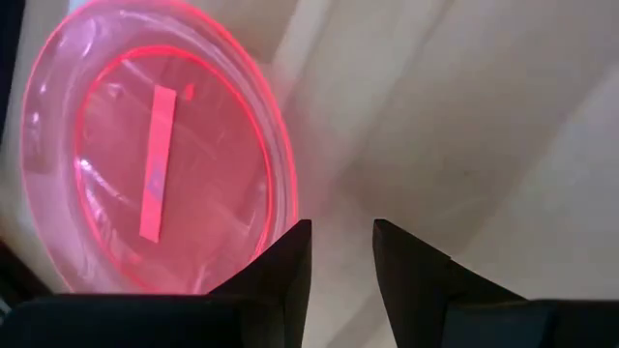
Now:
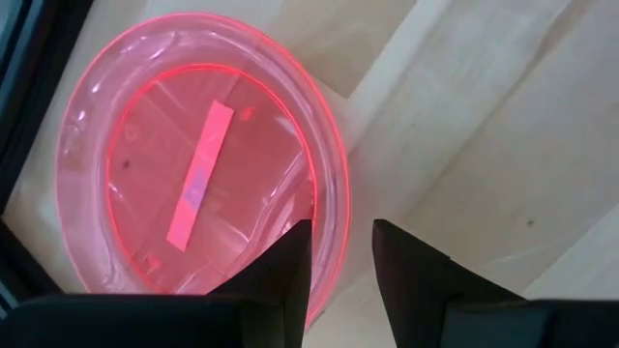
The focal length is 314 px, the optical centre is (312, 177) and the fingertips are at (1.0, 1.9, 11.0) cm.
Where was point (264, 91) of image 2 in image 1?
[198, 65]
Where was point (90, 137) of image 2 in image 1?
[50, 138]
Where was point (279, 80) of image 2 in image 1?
[208, 51]
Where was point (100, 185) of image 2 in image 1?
[68, 184]
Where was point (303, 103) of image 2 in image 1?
[235, 72]
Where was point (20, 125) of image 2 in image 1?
out of view
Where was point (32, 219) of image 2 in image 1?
[14, 228]
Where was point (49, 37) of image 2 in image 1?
out of view
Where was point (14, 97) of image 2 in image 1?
out of view
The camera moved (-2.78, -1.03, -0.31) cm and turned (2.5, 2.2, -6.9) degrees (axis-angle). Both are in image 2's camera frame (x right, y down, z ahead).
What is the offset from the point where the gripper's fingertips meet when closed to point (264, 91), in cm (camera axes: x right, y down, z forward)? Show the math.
Same point in image 1: (198, 65)
Lens distortion: small
Corrected for the turn = (198, 65) rotated by (-2.5, -2.2, 6.9) degrees = (200, 65)
Shift in x = 200 - 264 = -64 px
Pixels from centre = 200 - 312 = -112 px
Depth = (focal length × move right - pixels from centre × move ahead) / shift = (314 × (-2.78) - (-112) × (-0.31)) / (-64) = (-872.92 - 34.72) / (-64) = -907.64 / (-64) = 14.2 cm
Right of the camera = (x - centre x) × depth / focal length = (264 - 312) × 14.2 / 314 = -2.2 cm
Down from the camera = (y - centre y) × depth / focal length = (91 - 177) × 14.2 / 314 = -3.9 cm
Offset = (right, down, depth) - fingertips = (-2.2, -3.9, 14.2) - (1.0, 1.9, 11.0) = (-3.2, -5.8, 3.2) cm
If I closed now, would that point be between the fingertips? no
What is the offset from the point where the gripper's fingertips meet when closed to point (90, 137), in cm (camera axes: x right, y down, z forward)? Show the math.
Same point in image 1: (50, 138)
Lens distortion: small
Corrected for the turn = (50, 138) rotated by (-2.5, -2.2, 6.9) degrees = (37, 118)
Shift in x = 37 - 90 = -53 px
Pixels from centre = 37 - 312 = -275 px
Depth = (focal length × move right - pixels from centre × move ahead) / shift = (314 × (-2.78) - (-275) × (-0.31)) / (-53) = (-872.92 - 85.25) / (-53) = -958.17 / (-53) = 18.1 cm
Right of the camera ≈ -13.0 cm
Down from the camera ≈ -2.3 cm
Offset = (right, down, depth) - fingertips = (-13.0, -2.3, 18.1) - (1.0, 1.9, 11.0) = (-14.0, -4.2, 7.1) cm
If I closed now, would that point be between the fingertips? no
